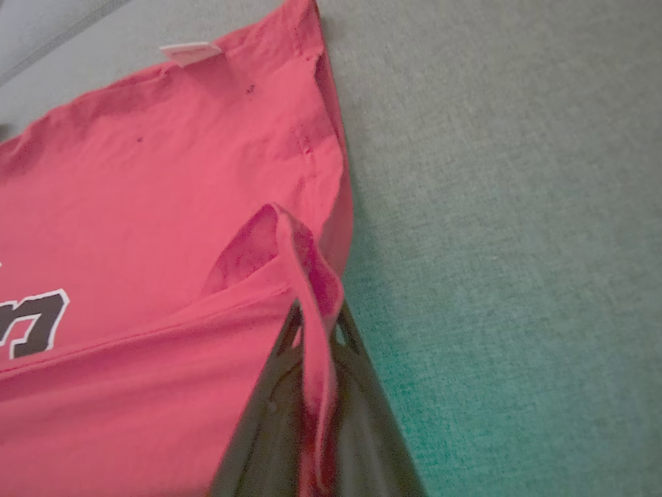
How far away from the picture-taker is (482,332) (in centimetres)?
12.7

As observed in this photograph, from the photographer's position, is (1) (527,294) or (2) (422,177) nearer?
(1) (527,294)

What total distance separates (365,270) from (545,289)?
0.217 feet

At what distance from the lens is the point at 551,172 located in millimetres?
139

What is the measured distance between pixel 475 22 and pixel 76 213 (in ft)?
0.786

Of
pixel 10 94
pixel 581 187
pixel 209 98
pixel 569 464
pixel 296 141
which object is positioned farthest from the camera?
pixel 10 94

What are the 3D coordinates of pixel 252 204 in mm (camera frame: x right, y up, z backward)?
(-36, 20, -154)

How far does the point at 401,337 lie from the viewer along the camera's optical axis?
132 mm

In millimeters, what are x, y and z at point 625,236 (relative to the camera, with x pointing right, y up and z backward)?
(105, 4, -123)

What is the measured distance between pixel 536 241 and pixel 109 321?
0.594 ft

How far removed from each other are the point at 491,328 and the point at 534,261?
1.17 inches

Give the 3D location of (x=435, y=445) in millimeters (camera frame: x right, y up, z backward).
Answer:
(37, -70, -116)

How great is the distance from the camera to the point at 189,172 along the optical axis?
7.06 inches

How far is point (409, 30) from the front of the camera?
18.8cm

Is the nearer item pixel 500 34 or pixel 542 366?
pixel 542 366

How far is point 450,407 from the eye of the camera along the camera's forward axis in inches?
4.74

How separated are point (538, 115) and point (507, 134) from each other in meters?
0.015

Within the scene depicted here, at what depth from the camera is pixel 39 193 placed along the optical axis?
21.1 centimetres

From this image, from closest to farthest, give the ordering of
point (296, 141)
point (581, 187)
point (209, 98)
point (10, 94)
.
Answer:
point (581, 187) < point (296, 141) < point (209, 98) < point (10, 94)

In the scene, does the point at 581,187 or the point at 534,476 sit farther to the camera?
the point at 581,187

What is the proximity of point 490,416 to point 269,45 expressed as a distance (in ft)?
0.698

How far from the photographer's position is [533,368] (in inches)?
4.67

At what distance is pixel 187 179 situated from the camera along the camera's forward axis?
0.177m
